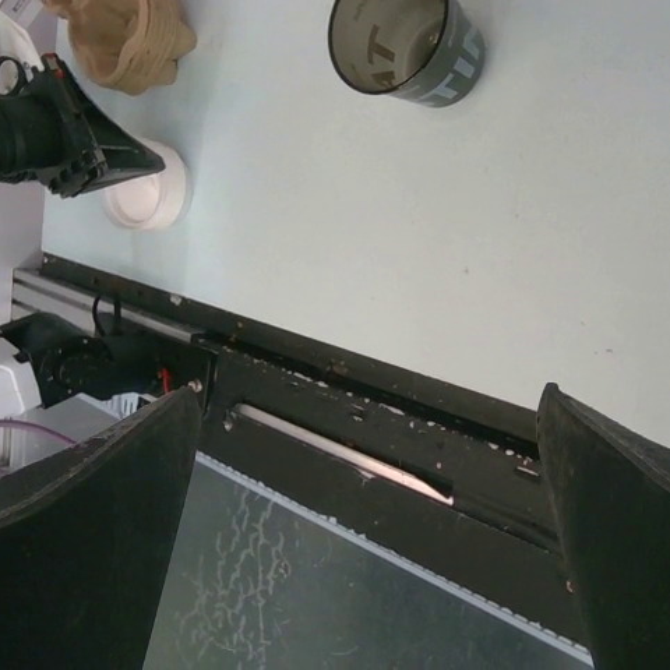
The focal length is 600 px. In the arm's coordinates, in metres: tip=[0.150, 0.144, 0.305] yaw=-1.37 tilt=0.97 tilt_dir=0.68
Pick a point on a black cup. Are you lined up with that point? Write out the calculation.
Black cup: at (405, 42)
Where the gripper would land if lowered straight down: (620, 335)
Offset right in the picture ≈ -0.151 m
Offset up in the picture ≈ 0.213 m
Picture right, in the arm's axes = (cos(yaw), sin(yaw)) = (cos(-1.37), sin(-1.37)) = (0.199, -0.980)
Picture up, in the arm's axes = (-sin(yaw), cos(yaw)) = (0.980, 0.199)
Move = offset right × picture right + offset up × picture up = -0.151 × (0.199, -0.980) + 0.213 × (0.980, 0.199) = (0.179, 0.190) m
Goal = tip + move = (0.150, 0.144) + (0.179, 0.190) = (0.329, 0.334) m
Length of the move = √(0.179² + 0.190²) = 0.261 m
Lined up (within 0.02 m)? 0.261 ≥ 0.02, so no
